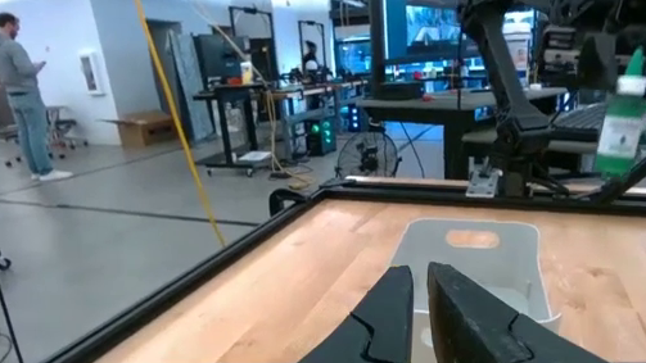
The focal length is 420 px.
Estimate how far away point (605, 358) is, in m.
0.361
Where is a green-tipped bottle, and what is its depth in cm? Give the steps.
Position in the image: (620, 135)
Opposite edges: (610, 176), (642, 50)
Apparent span = sqrt((642 - 610)^2 + (176 - 50)^2) = 130 px
Physical span ≈ 12.2 cm
Depth = focal length * physical span / apparent span = 420 * 12.2 / 130 = 39.4 cm
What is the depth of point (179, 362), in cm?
38.4
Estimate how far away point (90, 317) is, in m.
1.993
